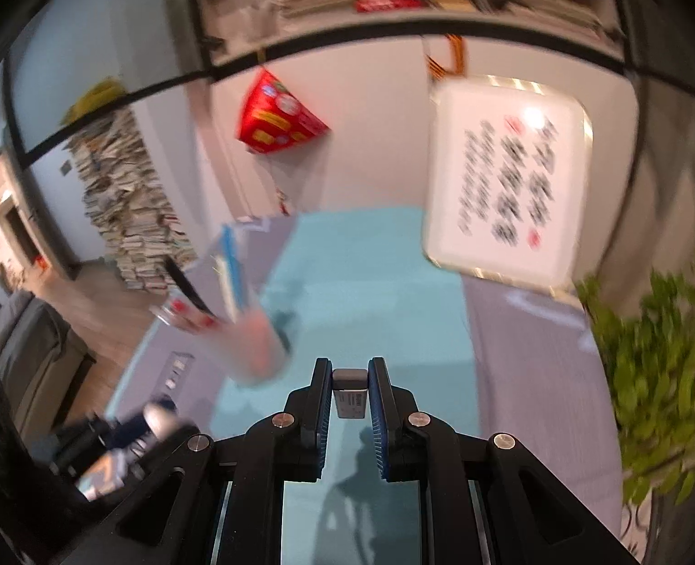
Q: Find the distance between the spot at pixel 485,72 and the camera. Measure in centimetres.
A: about 39.4 centimetres
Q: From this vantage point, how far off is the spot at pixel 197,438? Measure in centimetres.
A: about 6.4 centimetres
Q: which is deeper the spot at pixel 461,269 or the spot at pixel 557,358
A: the spot at pixel 461,269
